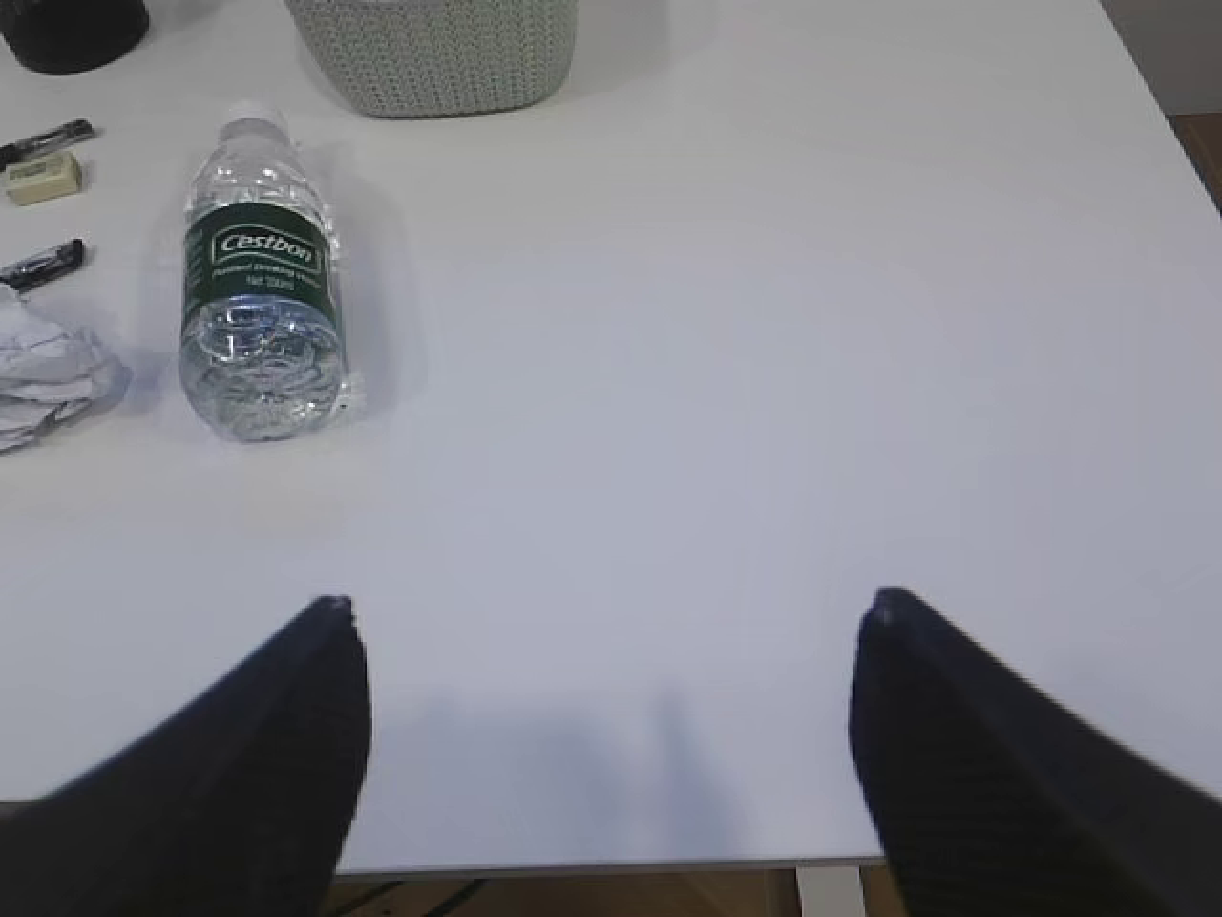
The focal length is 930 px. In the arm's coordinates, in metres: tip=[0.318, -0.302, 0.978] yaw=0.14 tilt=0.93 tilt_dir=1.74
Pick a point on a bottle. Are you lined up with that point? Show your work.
Bottle: pixel (258, 274)
Where the gripper would land if lowered vertically: (628, 815)
Error right in the image ≈ -0.138 m
Error up in the image ≈ 0.196 m
Image right, in the arm's axes = (cos(yaw), sin(yaw)) = (cos(0.14), sin(0.14)) = (0.990, 0.140)
Image up, in the arm's axes = (-sin(yaw), cos(yaw)) = (-0.140, 0.990)
Move = error right · image right + error up · image up = -0.138 · (0.990, 0.140) + 0.196 · (-0.140, 0.990) = (-0.164, 0.175) m
Target = tip + move = (0.318, -0.302) + (-0.164, 0.175) = (0.154, -0.127) m
Distance to move = √((-0.164)² + 0.175²) = 0.240 m
Lined up (within 0.02 m)? 0.240 ≥ 0.02, so no
